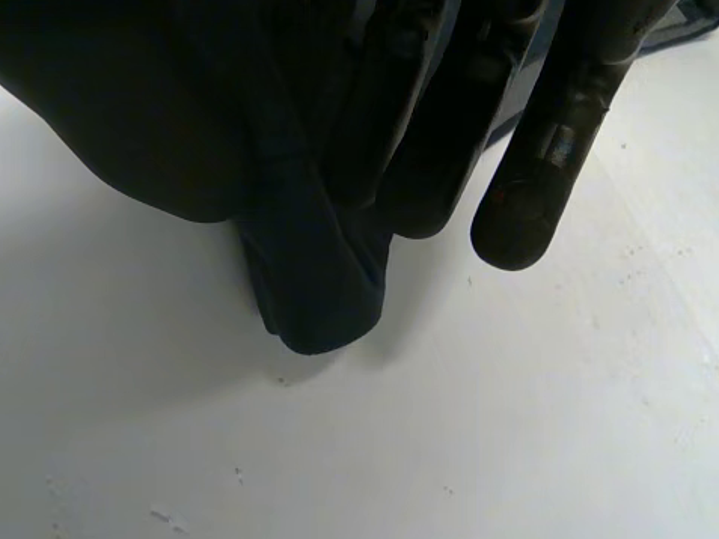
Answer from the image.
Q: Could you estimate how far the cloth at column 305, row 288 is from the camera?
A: 0.118 metres.
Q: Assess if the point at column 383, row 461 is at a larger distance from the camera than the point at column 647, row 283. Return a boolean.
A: False
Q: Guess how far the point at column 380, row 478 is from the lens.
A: 0.138 metres.
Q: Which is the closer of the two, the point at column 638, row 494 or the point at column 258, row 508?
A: The point at column 258, row 508.
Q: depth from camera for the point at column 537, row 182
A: 0.113 metres.
